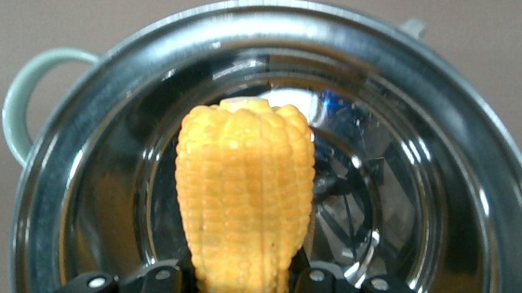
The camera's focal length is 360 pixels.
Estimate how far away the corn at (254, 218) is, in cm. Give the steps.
Actual size ~ 4.3 cm
Endpoints: (182, 218), (309, 218)
Size in pixels = 309 - 182 = 127 px
Depth = focal length * actual size / size in pixels = 360 * 4.3 / 127 = 12.2 cm
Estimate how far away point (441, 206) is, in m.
0.196
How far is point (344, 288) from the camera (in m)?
0.116
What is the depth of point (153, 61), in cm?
16.6
